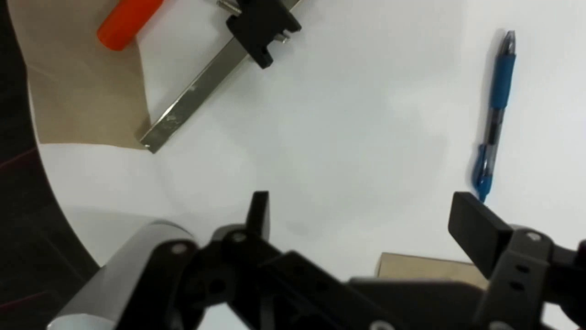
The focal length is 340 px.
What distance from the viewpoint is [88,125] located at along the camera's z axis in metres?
0.32

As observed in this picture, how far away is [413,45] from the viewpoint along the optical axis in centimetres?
25.3

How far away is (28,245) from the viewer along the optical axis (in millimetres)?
1501

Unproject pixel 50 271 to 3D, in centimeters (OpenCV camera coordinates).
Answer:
(-114.4, 49.1, 157.0)

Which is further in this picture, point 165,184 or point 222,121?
point 165,184

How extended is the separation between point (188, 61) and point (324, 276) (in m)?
0.24

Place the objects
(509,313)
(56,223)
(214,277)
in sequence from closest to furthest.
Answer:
(509,313)
(214,277)
(56,223)

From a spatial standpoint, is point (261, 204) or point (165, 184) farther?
point (165, 184)

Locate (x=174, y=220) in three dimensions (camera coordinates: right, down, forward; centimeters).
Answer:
(-13.1, 5.8, 36.1)

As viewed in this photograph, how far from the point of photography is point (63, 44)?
28.3cm

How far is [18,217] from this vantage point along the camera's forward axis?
1.42m

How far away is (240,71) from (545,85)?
0.780 feet

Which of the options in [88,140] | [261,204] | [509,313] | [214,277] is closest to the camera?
[509,313]

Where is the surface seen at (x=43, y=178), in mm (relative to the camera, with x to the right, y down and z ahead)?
(-970, 47, 1292)

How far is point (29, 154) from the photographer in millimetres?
1248

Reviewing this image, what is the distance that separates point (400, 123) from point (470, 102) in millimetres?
55

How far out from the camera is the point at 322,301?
3.12 inches

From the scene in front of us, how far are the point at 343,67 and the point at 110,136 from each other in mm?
226

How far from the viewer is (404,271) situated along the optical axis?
352mm

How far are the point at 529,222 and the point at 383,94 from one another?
7.37 inches

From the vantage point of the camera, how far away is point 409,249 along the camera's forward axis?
341mm

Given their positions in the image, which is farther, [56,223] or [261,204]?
[56,223]

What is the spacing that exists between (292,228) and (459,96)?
0.20 m
